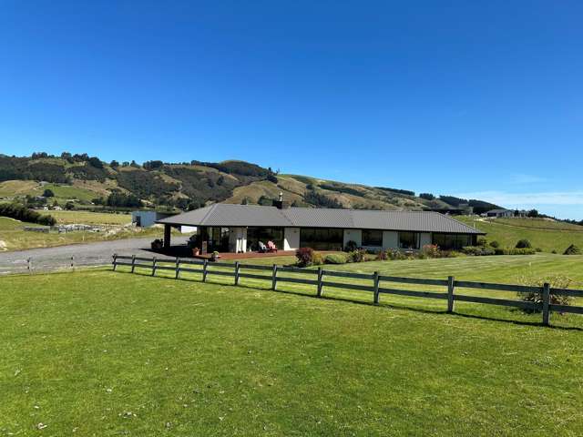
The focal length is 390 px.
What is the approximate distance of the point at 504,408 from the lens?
20.3ft

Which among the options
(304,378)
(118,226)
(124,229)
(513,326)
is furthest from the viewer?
(118,226)

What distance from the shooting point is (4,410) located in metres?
6.32

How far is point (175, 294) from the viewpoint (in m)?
16.0

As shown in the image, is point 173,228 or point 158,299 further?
point 173,228

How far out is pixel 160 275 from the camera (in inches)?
868

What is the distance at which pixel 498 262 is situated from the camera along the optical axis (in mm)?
32344

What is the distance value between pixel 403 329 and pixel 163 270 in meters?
18.4

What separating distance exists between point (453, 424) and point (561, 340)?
209 inches

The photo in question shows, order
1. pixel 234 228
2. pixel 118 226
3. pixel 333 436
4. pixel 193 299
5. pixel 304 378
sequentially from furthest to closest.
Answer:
pixel 118 226
pixel 234 228
pixel 193 299
pixel 304 378
pixel 333 436

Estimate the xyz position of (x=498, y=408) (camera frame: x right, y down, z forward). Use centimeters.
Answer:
(328, 300, 620)

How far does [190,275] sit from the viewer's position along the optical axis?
21531 millimetres

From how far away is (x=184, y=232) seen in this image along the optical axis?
67.1 meters

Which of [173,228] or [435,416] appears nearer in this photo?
[435,416]

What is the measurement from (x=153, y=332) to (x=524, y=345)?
360 inches

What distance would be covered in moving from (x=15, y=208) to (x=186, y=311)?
2616 inches

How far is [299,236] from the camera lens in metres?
45.4

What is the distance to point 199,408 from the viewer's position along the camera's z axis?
6336 mm

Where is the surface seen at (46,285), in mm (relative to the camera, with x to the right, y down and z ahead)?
(-11841, 3241, 18969)

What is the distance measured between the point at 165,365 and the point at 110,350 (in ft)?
5.92

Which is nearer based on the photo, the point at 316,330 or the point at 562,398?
the point at 562,398

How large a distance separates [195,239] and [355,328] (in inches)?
1395

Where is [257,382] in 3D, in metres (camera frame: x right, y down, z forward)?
(-0.64, 3.06, 7.29)
